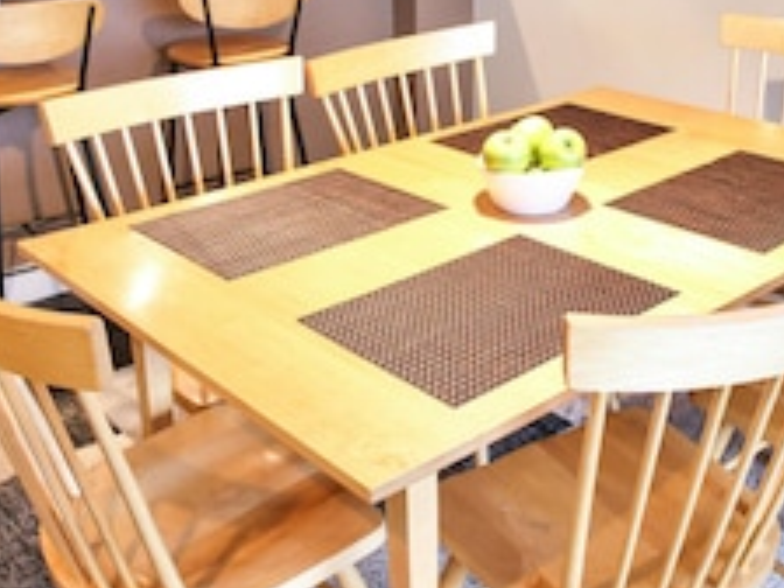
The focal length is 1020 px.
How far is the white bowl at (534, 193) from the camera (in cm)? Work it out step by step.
Opposite edges: (484, 191), (578, 185)
True size ≈ 16.3 cm
Size in pixels = √((578 − 484)² + (191 − 185)²) = 94 px
Depth = focal length × true size / size in pixels = 1020 × 16.3 / 94 = 176.9 cm
